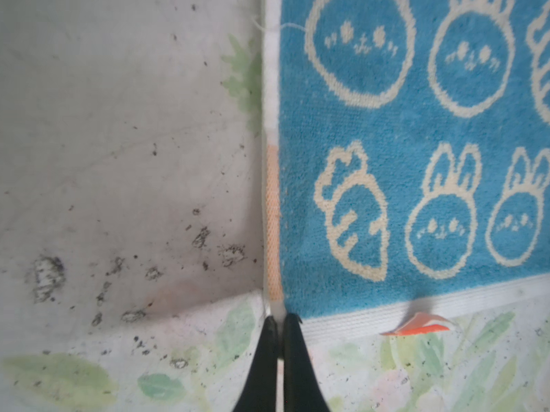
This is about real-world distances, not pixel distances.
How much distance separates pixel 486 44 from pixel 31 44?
0.184m

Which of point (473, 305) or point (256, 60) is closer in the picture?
point (256, 60)

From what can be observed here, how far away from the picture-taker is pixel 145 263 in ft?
0.328

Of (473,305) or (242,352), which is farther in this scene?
(473,305)

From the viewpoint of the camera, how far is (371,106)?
3.90 inches

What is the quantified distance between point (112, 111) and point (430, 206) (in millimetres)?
147

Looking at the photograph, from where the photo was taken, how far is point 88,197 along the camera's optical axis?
0.089 meters

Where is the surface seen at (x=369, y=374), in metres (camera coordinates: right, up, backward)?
(0.061, -0.100, -0.150)

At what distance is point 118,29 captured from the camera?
7.9 cm

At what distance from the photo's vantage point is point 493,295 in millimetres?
151

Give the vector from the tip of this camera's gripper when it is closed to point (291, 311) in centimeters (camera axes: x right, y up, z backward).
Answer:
(0.6, 0.2, -1.4)

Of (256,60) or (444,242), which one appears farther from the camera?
(444,242)

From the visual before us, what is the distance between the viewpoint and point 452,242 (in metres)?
0.128

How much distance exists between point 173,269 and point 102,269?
1.04 inches

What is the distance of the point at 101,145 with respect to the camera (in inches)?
3.40

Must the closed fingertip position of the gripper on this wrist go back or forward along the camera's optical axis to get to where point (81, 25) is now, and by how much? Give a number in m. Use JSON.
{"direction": "back", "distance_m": 0.019}

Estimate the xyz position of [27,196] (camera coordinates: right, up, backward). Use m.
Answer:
(-0.088, 0.003, -0.085)

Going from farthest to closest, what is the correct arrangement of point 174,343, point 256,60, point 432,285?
point 432,285 → point 174,343 → point 256,60

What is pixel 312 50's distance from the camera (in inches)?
3.54

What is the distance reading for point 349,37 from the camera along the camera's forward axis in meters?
0.091

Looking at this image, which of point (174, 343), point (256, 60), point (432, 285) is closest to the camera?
point (256, 60)

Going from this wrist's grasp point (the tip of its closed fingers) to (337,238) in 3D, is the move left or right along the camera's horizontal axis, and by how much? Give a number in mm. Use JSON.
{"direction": "right", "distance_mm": 28}

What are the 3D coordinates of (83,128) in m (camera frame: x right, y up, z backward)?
(-0.068, 0.026, -0.084)

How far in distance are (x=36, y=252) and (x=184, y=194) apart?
0.185 ft

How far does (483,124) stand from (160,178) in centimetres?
15.6

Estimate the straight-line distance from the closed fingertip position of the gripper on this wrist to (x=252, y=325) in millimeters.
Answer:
29

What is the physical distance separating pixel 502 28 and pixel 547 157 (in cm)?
7.7
